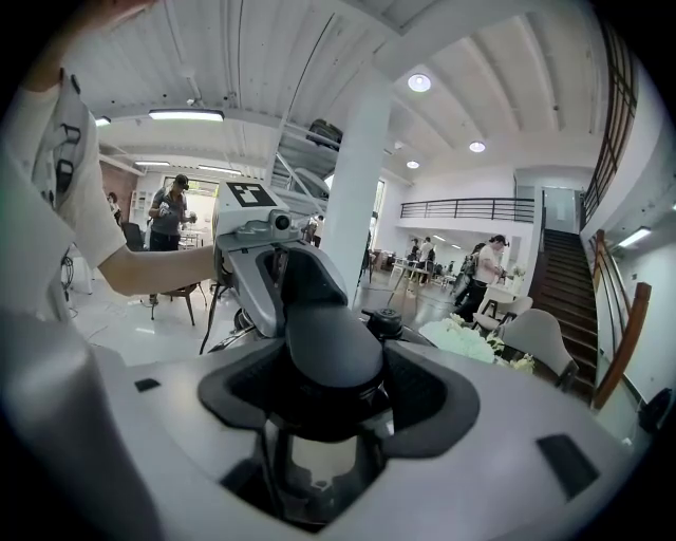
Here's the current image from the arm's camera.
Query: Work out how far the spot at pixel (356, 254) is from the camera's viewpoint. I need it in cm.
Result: The camera is 103.9 centimeters from the spot at pixel (356, 254).
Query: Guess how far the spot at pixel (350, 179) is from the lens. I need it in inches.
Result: 35.9 inches or so.
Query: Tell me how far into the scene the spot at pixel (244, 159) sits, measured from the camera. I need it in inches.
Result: Somewhere near 129.5 inches.
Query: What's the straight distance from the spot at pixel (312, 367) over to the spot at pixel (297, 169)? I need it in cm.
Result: Around 133.5 centimeters, point to point.
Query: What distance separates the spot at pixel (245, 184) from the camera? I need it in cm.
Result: Estimated at 18.6 centimeters.
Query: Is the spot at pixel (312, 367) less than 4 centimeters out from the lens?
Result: no
